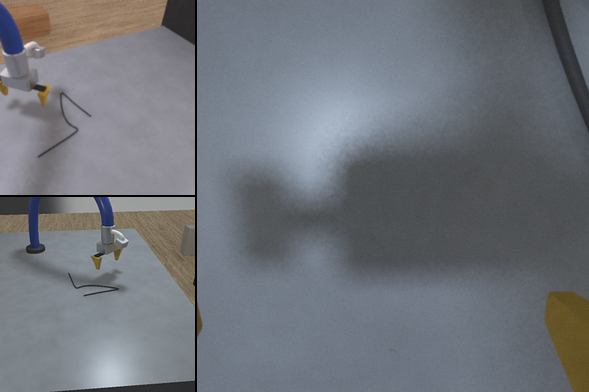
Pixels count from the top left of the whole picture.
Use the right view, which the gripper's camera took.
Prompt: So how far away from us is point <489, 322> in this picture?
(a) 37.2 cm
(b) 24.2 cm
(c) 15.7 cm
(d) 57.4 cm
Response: (c) 15.7 cm

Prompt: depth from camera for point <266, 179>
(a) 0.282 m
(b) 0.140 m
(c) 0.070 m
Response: (b) 0.140 m

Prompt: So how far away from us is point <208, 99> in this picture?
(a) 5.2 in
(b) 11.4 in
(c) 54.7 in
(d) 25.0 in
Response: (a) 5.2 in

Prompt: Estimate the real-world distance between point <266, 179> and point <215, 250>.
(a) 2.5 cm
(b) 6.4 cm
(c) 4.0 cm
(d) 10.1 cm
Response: (c) 4.0 cm

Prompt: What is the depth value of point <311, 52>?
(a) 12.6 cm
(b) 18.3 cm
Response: (a) 12.6 cm

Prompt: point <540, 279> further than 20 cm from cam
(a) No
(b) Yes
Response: (a) No

